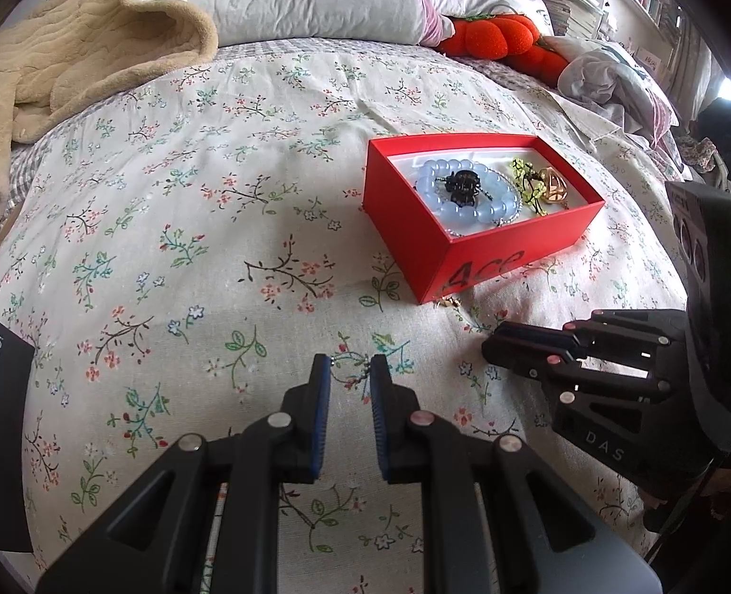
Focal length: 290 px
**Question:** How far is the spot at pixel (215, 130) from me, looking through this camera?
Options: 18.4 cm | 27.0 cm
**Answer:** 27.0 cm

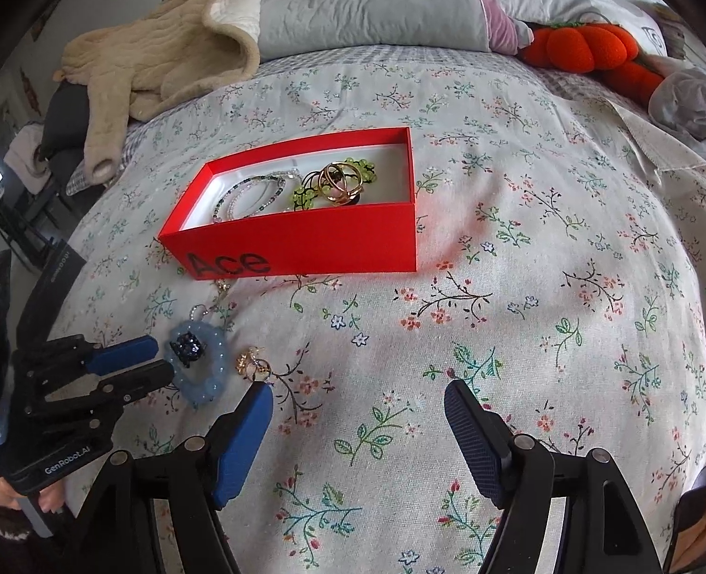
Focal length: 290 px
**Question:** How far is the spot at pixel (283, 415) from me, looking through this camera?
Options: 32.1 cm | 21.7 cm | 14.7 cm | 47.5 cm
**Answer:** 14.7 cm

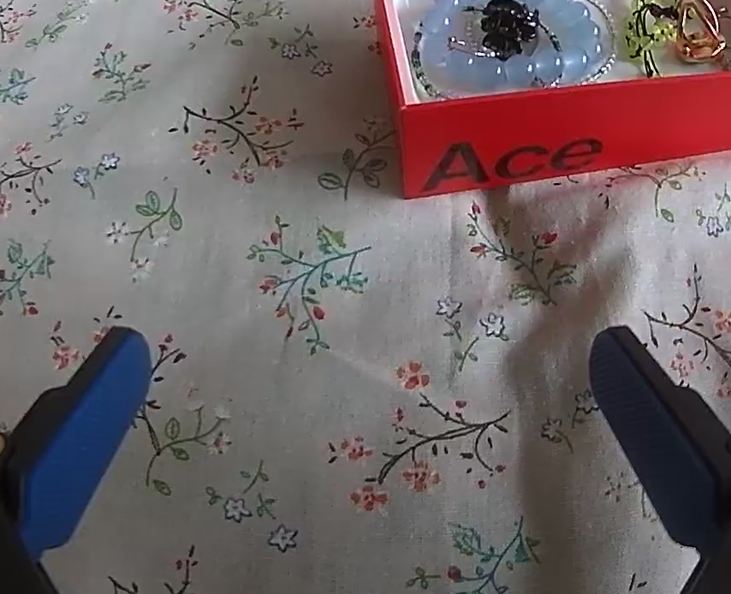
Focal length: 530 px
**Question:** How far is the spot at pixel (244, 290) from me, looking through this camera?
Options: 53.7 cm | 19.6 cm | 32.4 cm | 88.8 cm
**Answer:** 19.6 cm

